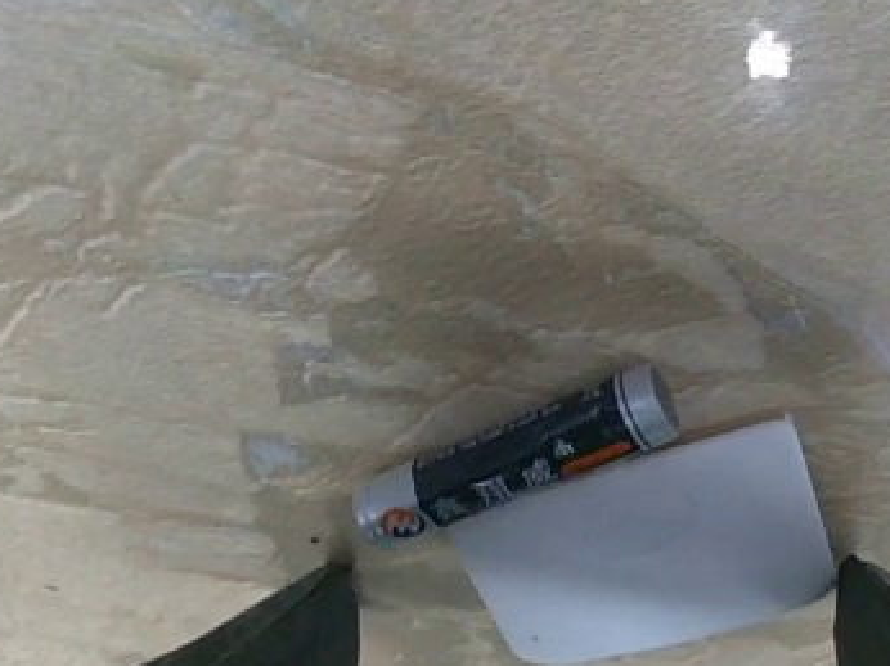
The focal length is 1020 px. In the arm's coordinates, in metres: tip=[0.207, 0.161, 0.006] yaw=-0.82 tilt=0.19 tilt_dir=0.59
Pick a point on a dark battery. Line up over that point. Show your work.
Dark battery: at (513, 456)
Spot straight below the gripper: (589, 576)
Gap right in the image ≈ -0.010 m
Gap up in the image ≈ 0.029 m
Image right, in the arm's axes = (cos(yaw), sin(yaw)) = (cos(-0.82), sin(-0.82)) = (0.682, -0.731)
Image up, in the arm's axes = (-sin(yaw), cos(yaw)) = (0.731, 0.682)
Move = gap right × image right + gap up × image up = -0.010 × (0.682, -0.731) + 0.029 × (0.731, 0.682) = (0.014, 0.027) m
New position = tip + move = (0.207, 0.161) + (0.014, 0.027) = (0.221, 0.188) m
Distance to move = √(0.014² + 0.027²) = 0.030 m
Lined up already (within 0.02 m)? 0.030 ≥ 0.02, so no
